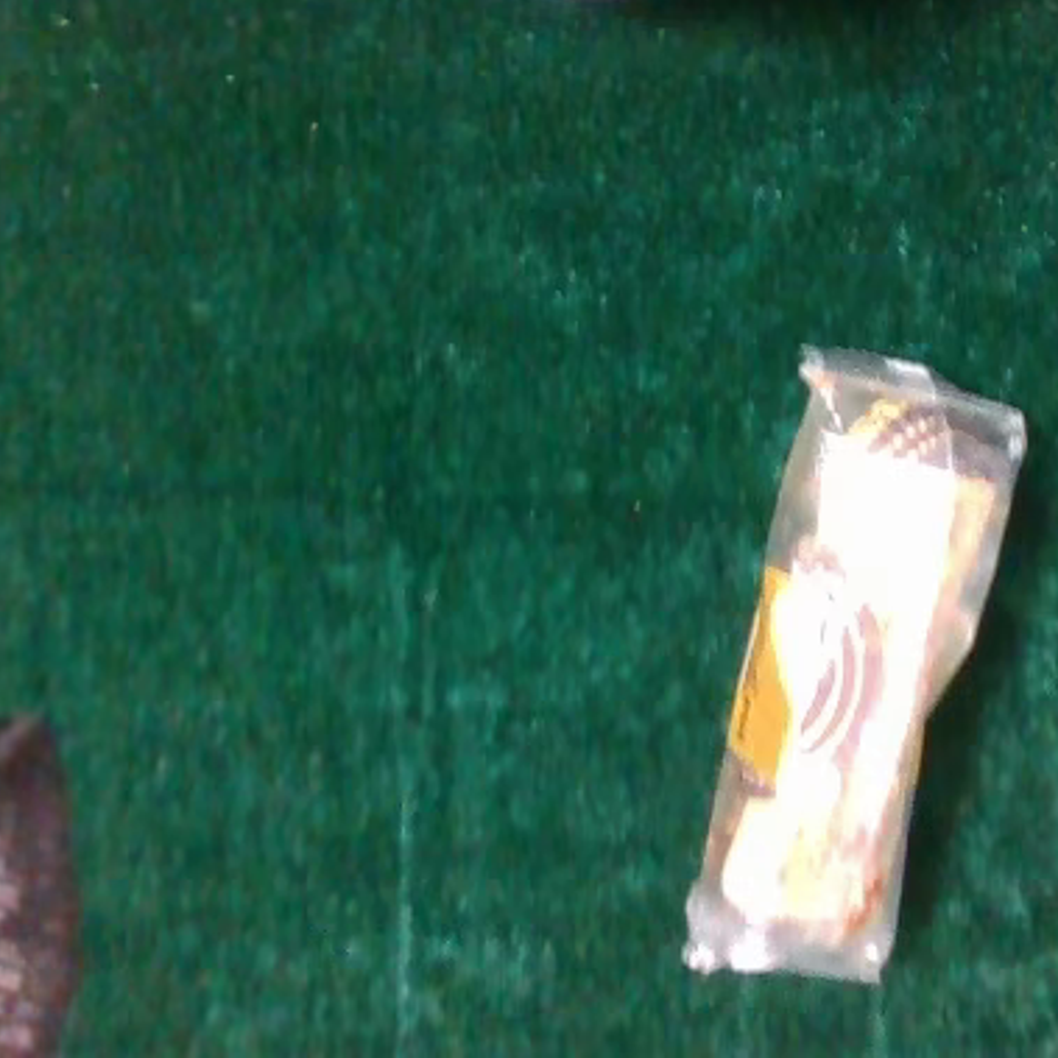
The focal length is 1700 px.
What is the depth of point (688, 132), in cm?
37.9
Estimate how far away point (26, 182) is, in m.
0.39
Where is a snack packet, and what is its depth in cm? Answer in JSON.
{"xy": [903, 464], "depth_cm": 34.8}
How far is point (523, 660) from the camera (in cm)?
38.5
